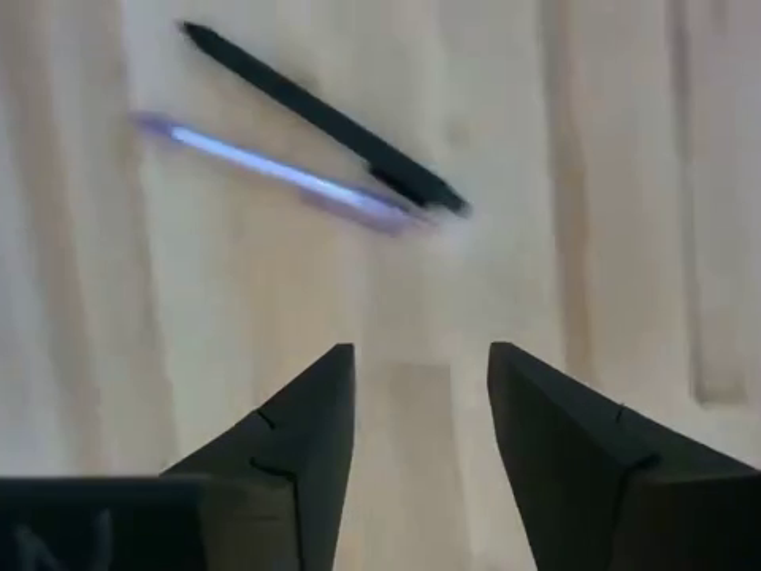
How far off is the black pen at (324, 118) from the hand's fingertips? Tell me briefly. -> The distance separating the black pen at (324, 118) from the fingertips is 138 mm.
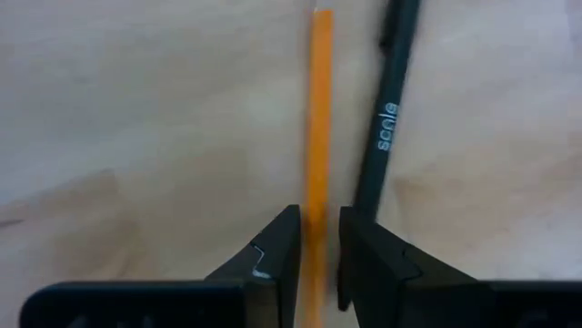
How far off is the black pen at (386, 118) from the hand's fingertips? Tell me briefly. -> The distance separating the black pen at (386, 118) from the fingertips is 45 mm.
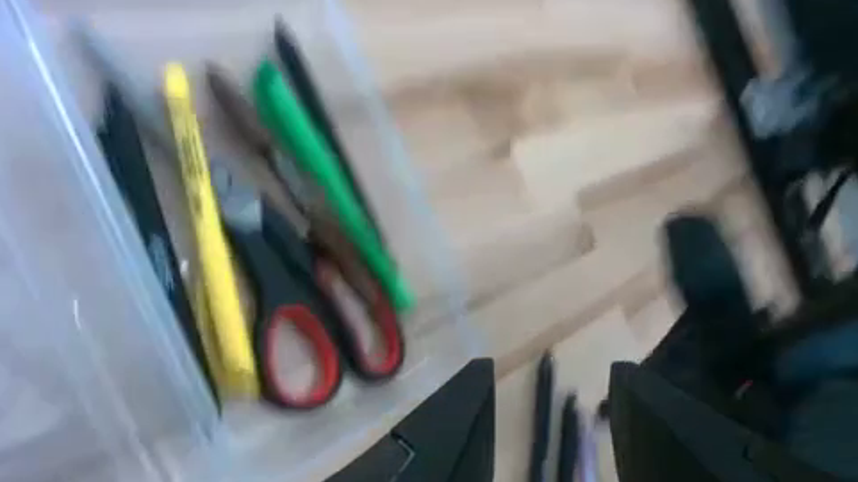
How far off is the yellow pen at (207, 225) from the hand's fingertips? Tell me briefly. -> The distance separating the yellow pen at (207, 225) from the fingertips is 191 mm.
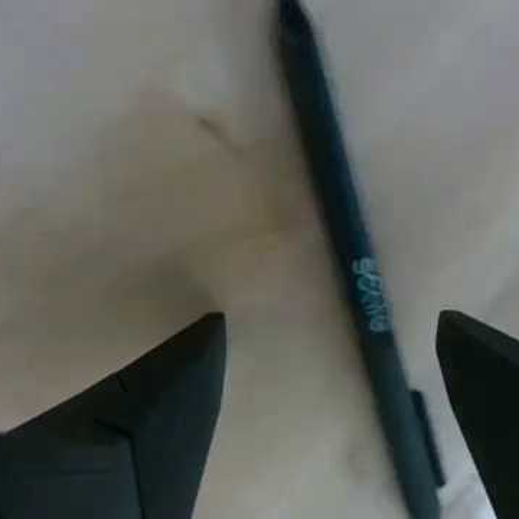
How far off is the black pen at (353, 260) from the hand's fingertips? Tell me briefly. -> The distance separating the black pen at (353, 260) from the fingertips is 21 mm.
